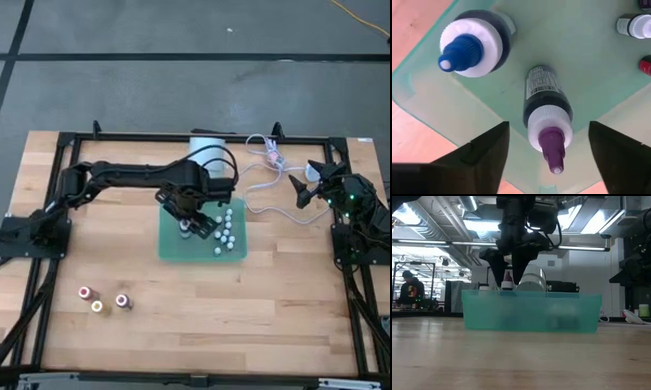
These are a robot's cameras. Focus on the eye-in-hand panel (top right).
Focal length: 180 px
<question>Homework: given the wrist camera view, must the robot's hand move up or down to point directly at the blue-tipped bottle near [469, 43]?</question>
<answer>Up.</answer>
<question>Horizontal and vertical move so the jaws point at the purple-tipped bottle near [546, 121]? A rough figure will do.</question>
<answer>Left by 0 centimetres / up by 1 centimetre.</answer>
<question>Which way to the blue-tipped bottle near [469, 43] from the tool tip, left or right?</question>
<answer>Left.</answer>
